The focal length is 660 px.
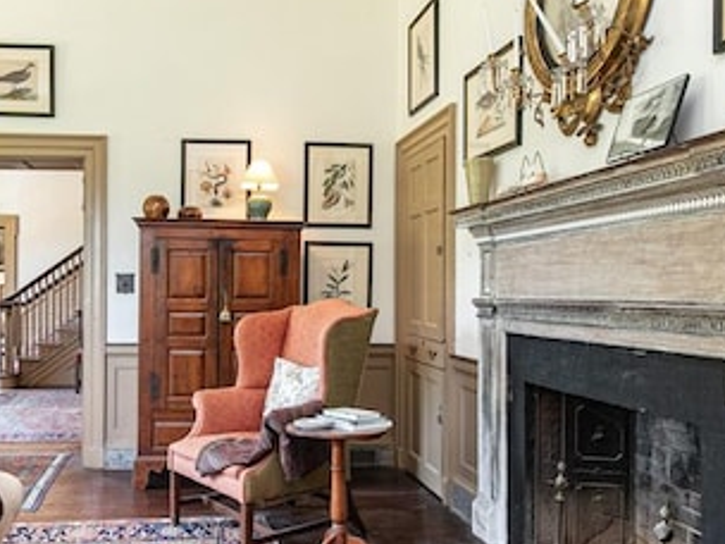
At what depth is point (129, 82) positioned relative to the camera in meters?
4.42

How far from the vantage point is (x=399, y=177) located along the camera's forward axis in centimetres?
488

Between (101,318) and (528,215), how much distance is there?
2864mm

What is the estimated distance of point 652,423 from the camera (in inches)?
115

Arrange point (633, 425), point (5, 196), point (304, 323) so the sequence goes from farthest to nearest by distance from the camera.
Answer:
1. point (5, 196)
2. point (304, 323)
3. point (633, 425)

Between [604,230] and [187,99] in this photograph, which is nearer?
[604,230]

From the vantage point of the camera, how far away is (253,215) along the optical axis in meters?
4.34

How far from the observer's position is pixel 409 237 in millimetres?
4701

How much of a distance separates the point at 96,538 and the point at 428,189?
281cm

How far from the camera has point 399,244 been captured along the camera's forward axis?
4855 mm

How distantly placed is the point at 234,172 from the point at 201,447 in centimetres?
212

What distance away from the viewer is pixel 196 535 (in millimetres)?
3162

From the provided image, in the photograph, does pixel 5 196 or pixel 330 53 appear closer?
pixel 330 53

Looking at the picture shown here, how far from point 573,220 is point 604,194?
278 millimetres

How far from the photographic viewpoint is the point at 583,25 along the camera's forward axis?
2.73m

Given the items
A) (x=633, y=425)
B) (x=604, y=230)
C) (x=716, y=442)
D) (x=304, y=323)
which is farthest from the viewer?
(x=304, y=323)

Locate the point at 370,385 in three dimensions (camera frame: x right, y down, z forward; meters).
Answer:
(0.02, 0.81, 4.83)

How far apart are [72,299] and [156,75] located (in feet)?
17.6

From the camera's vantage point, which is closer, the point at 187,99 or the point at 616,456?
the point at 616,456

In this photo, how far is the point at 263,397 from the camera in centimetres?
359

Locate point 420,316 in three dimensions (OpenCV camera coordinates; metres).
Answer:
(0.34, 0.29, 4.47)

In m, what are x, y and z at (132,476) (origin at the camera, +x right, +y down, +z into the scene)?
(-1.53, 1.36, 4.16)

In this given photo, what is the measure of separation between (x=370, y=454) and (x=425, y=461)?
1.71 ft
